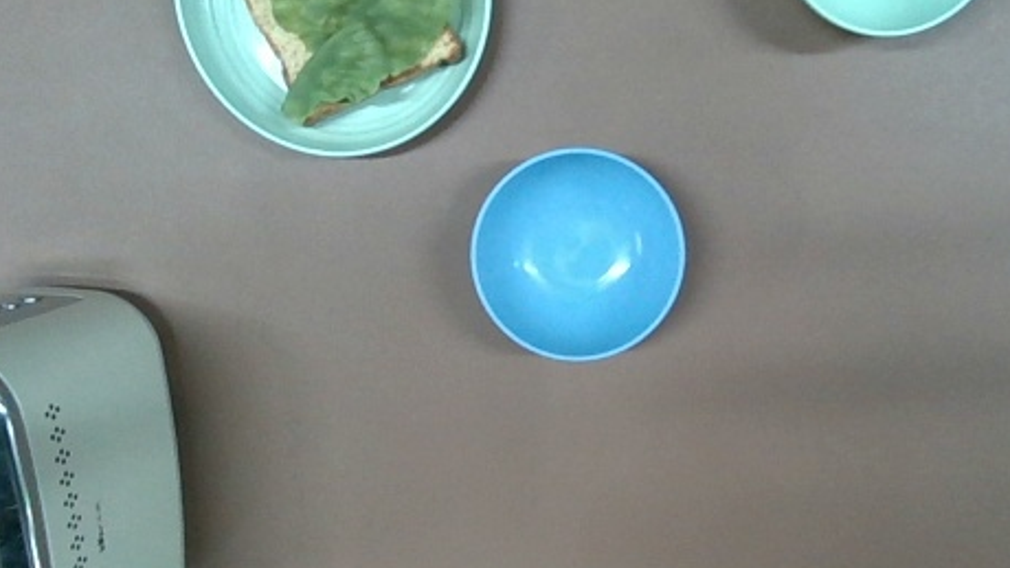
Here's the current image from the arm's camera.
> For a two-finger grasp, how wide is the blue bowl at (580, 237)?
About 13.6 cm.
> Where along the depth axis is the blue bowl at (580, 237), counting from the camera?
About 58.2 cm.
